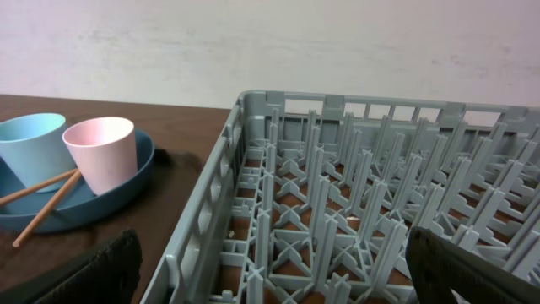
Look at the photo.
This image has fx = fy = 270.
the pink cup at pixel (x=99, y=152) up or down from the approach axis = Down.
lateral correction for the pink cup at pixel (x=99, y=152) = Left.
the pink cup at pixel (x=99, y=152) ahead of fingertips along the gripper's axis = 7.6 in.
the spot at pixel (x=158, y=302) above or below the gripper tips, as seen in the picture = Below.
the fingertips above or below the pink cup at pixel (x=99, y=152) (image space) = Below.
